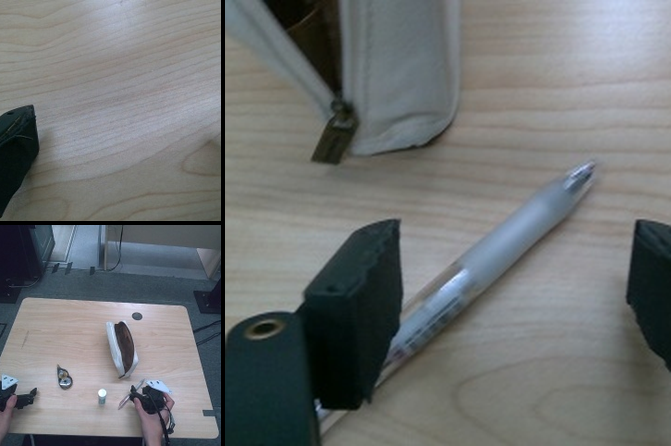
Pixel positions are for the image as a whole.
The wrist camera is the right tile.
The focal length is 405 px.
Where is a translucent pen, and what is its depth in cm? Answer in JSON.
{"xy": [499, 248], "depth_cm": 11.6}
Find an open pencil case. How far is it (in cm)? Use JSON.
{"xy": [396, 84], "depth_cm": 12.1}
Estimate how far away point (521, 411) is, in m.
0.102
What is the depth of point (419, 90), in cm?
12.5
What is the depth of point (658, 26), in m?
0.161
